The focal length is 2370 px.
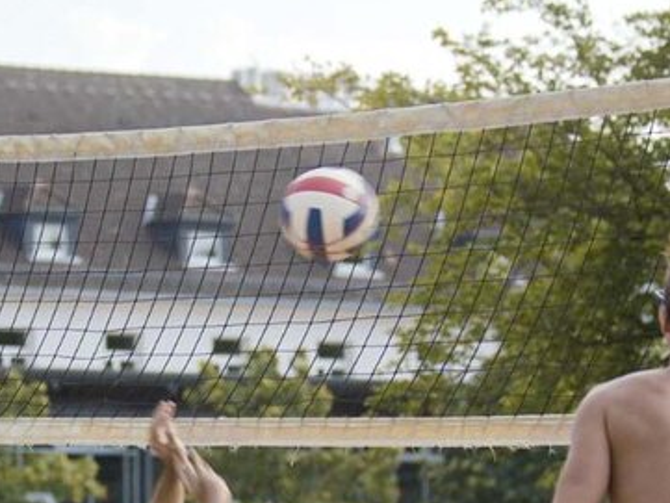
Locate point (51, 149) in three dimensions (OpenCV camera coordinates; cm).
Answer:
(-127, -46, 1059)

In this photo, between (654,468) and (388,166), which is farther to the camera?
(388,166)

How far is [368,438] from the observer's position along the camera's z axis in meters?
10.1

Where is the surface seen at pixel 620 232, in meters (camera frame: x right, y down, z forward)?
(2.40, -0.15, 19.99)

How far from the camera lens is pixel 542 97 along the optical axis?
9.68 metres

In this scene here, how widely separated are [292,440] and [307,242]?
3.12ft

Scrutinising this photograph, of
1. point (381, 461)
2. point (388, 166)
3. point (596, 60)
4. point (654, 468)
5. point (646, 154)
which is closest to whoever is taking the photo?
point (654, 468)

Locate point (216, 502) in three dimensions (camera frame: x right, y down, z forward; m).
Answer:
(-0.27, 0.57, 5.38)

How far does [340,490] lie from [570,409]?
79.3ft

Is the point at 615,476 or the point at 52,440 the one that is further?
the point at 52,440

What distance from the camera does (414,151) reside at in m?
23.5

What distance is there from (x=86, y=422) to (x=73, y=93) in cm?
5302

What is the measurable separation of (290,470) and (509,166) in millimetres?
20509

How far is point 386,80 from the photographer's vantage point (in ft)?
87.0

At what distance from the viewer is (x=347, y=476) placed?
43500 millimetres

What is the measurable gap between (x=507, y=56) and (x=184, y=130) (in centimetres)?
1521

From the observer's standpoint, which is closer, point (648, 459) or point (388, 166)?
point (648, 459)

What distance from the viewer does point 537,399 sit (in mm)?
19780

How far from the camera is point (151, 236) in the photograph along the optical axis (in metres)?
12.0

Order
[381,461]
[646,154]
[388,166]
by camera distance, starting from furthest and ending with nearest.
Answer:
[381,461] > [388,166] > [646,154]

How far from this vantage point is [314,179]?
9.79 m

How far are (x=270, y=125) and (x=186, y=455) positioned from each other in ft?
15.1

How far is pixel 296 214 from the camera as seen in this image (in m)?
9.71
